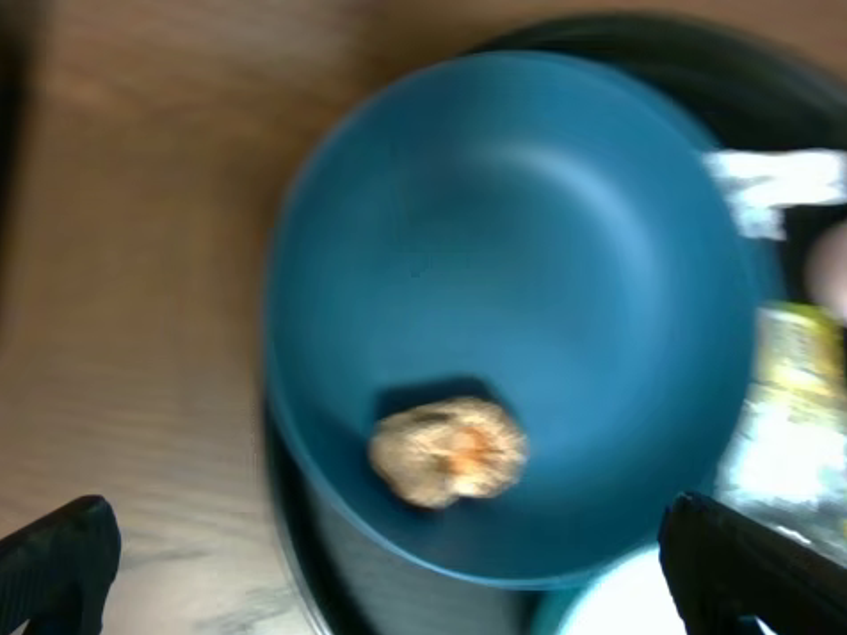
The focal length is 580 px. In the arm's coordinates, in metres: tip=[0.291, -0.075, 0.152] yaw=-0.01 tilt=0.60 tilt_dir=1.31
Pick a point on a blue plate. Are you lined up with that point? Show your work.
Blue plate: pixel (516, 264)
Where the gripper would land if it went straight down: (333, 450)
Gap right in the picture ≈ 0.085 m
Gap up in the picture ≈ 0.082 m
Picture right, in the arm's axes = (cos(yaw), sin(yaw)) = (cos(-0.01), sin(-0.01)) = (1.000, -0.010)
Picture up, in the arm's axes = (-sin(yaw), cos(yaw)) = (0.010, 1.000)
Move = gap right · picture right + gap up · picture up = 0.085 · (1.000, -0.010) + 0.082 · (0.010, 1.000) = (0.086, 0.081) m
New position = tip + move = (0.291, -0.075) + (0.086, 0.081) = (0.377, 0.006) m
Distance to move = √(0.086² + 0.081²) = 0.118 m
Lined up (within 0.02 m)? 0.118 ≥ 0.02, so no
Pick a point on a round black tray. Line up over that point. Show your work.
Round black tray: pixel (773, 105)
Where the gripper would land if it went straight down: (333, 450)
Gap right in the picture ≈ 0.223 m
Gap up in the picture ≈ 0.170 m
Picture right, in the arm's axes = (cos(yaw), sin(yaw)) = (cos(-0.01), sin(-0.01)) = (1.000, -0.010)
Picture up, in the arm's axes = (-sin(yaw), cos(yaw)) = (0.010, 1.000)
Move = gap right · picture right + gap up · picture up = 0.223 · (1.000, -0.010) + 0.170 · (0.010, 1.000) = (0.225, 0.168) m
New position = tip + move = (0.291, -0.075) + (0.225, 0.168) = (0.516, 0.093) m
Distance to move = √(0.225² + 0.168²) = 0.281 m
Lined up to begin with (within 0.02 m)? 0.281 ≥ 0.02, so no
